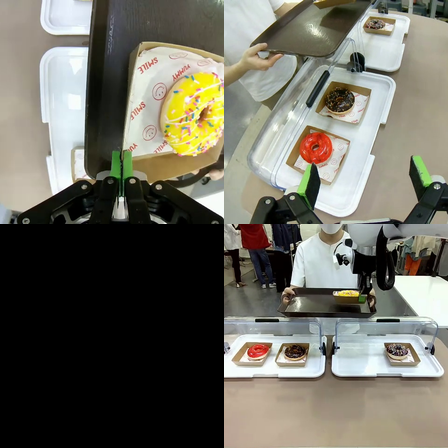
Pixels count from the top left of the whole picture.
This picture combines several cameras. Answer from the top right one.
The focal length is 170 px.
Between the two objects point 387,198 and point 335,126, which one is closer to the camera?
point 387,198

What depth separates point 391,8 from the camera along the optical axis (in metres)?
1.99

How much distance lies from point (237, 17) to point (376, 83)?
1.806ft

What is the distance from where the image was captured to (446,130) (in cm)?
43.9

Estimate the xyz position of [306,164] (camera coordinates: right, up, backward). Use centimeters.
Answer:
(-8.3, -14.4, -44.8)

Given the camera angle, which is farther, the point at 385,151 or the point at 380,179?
the point at 385,151

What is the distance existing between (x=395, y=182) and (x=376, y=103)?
24.5 centimetres

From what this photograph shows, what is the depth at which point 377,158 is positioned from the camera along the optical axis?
0.44 m

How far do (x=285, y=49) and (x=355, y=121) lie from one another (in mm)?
286

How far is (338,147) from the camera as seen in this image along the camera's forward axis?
1.524 ft

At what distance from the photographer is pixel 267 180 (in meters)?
0.29

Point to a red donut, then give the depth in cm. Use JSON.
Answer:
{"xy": [317, 147], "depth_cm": 45.7}

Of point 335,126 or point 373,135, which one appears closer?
point 373,135

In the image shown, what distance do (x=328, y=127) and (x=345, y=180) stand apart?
0.543ft

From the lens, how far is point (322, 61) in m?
0.41

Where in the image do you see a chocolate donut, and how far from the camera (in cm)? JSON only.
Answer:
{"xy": [339, 99], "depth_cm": 52.5}

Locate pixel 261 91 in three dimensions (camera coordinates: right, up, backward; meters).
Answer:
(-0.332, 0.092, -0.703)

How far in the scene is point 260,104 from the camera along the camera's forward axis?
1783 millimetres

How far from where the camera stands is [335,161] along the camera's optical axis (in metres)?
0.45
